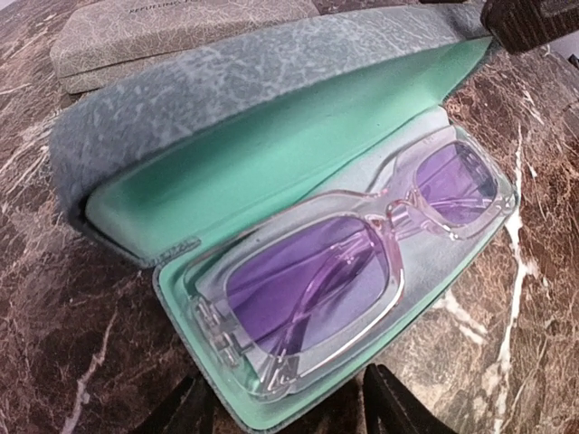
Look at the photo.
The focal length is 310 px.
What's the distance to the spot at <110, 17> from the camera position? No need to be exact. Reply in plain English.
The distance between the camera and the spot at <110, 17> comes out to 138 mm.
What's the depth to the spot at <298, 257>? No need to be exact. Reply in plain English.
In this image, the depth of the spot at <298, 257> is roughly 94 mm.
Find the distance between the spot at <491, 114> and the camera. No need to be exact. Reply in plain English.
The spot at <491, 114> appears at a camera distance of 179 mm.
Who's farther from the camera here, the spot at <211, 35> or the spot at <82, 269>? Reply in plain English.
Ranking the spot at <211, 35> and the spot at <82, 269> by depth, the farther comes out as the spot at <211, 35>.
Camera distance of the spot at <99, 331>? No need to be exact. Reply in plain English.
The distance between the camera and the spot at <99, 331> comes out to 99 mm.
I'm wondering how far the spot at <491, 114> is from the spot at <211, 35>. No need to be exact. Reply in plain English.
From the spot at <211, 35> to the spot at <491, 114> it is 193 mm.
